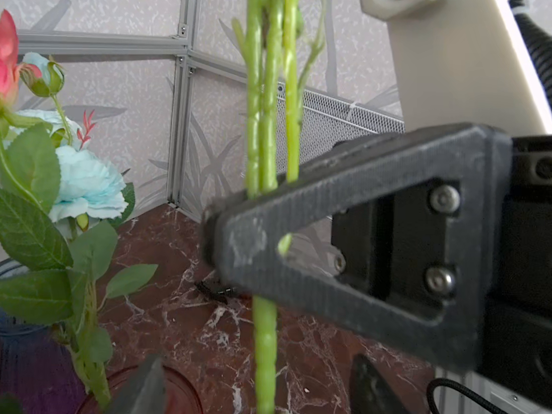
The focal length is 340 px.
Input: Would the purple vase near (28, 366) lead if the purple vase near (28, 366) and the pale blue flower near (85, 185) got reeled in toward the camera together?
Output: no
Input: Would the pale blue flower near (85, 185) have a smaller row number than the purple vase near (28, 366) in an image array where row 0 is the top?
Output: yes
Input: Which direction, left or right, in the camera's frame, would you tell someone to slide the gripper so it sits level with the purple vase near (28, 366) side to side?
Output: left
